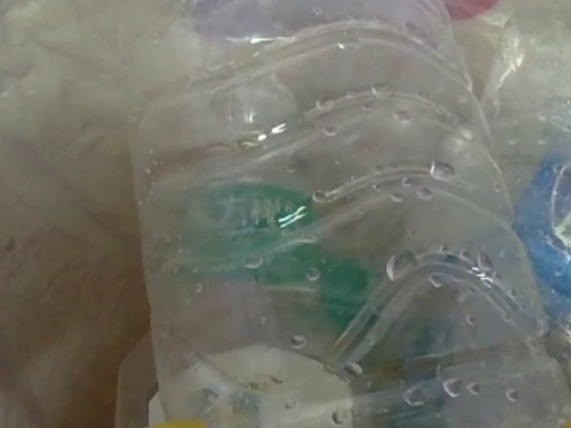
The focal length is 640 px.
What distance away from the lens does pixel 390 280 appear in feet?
0.403

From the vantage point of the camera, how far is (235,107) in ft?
0.511

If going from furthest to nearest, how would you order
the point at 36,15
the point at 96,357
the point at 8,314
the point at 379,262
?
the point at 96,357
the point at 8,314
the point at 36,15
the point at 379,262

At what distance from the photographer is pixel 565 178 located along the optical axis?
17.8 centimetres

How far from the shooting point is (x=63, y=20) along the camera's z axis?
159 mm

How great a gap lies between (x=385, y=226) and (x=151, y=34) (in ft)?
0.273

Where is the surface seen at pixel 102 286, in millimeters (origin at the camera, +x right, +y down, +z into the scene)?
(-56, 23, 205)

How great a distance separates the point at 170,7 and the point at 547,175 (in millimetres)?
114

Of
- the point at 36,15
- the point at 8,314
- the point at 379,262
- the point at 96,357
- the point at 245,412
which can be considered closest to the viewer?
the point at 245,412

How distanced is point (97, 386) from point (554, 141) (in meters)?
0.159

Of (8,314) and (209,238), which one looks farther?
(8,314)

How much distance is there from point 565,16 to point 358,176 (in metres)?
0.086

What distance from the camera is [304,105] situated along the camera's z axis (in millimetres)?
153

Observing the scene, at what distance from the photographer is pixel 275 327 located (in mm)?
118

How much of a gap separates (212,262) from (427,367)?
48 millimetres

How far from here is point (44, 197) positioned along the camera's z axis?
0.590ft

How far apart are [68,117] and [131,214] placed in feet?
0.130

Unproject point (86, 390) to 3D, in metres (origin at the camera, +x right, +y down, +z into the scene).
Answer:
(-0.060, 0.054, 0.204)

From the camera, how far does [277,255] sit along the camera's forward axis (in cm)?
12.7

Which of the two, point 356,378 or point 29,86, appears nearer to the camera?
point 356,378

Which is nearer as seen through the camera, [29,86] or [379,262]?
[379,262]

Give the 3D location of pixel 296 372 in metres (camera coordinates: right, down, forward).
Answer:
(0.002, 0.027, 0.109)

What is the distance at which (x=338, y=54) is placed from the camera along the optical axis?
0.159m
